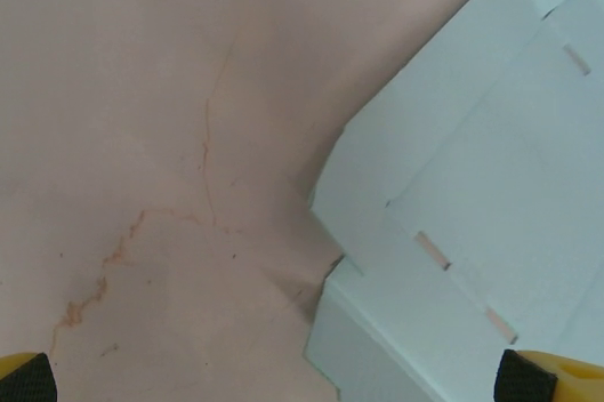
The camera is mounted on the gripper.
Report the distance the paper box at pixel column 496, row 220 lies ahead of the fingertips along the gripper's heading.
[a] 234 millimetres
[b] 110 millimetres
b
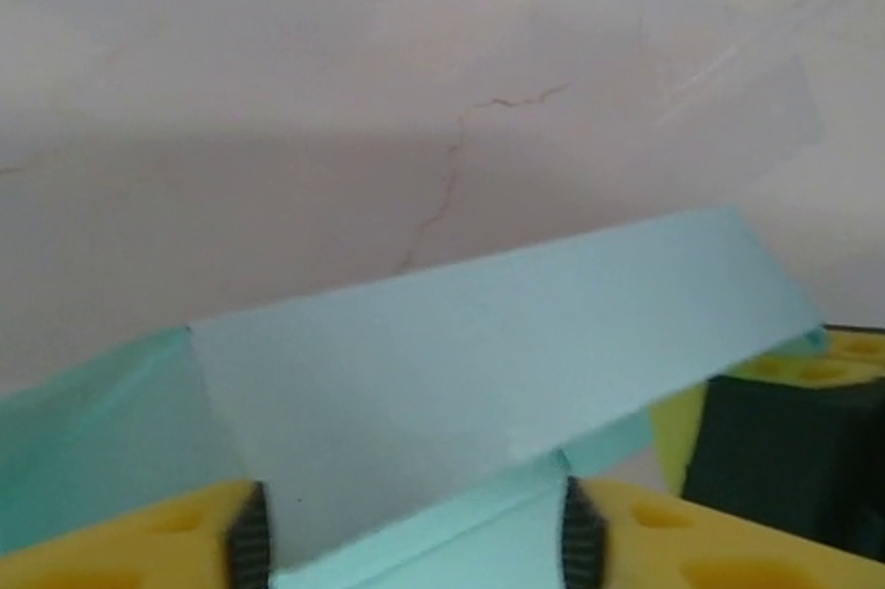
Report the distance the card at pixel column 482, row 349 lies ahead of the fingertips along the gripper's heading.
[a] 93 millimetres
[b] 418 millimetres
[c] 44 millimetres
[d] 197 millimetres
c
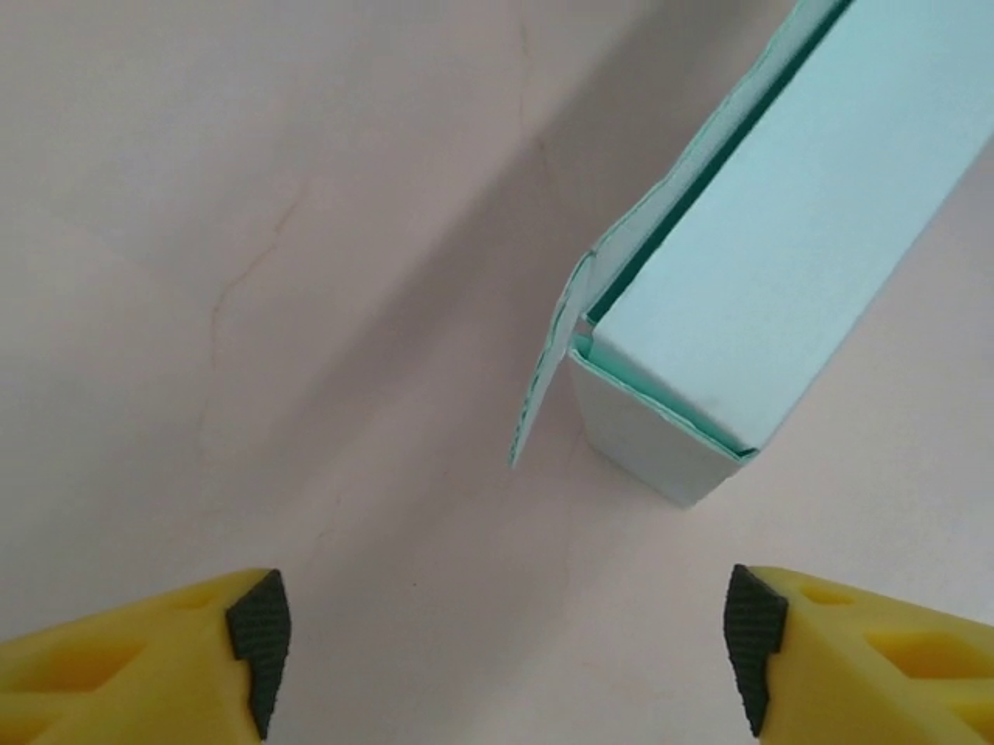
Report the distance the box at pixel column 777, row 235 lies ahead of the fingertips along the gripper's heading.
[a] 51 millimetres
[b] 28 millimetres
a
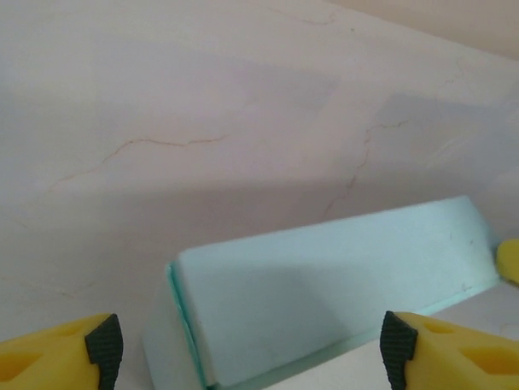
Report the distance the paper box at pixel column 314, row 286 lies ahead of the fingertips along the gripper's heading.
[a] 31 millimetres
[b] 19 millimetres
b
